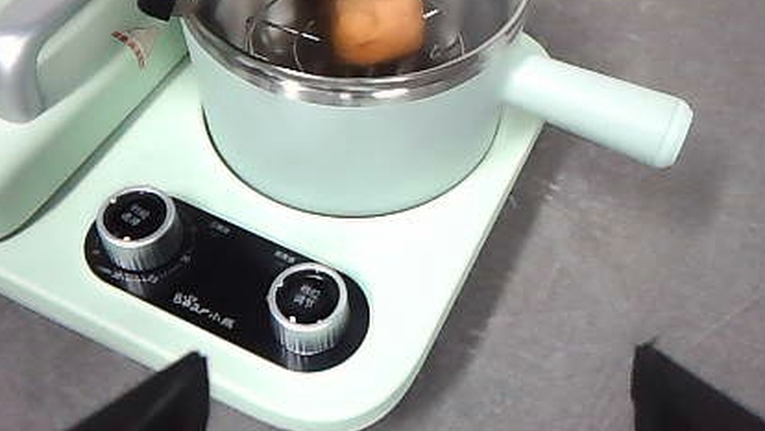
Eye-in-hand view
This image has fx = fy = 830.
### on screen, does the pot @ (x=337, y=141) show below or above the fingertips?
above

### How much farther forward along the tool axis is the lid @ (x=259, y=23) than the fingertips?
31.1 cm

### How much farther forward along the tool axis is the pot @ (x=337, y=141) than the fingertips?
22.4 cm

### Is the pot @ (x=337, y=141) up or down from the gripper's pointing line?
down

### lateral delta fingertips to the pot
left by 3.5 cm

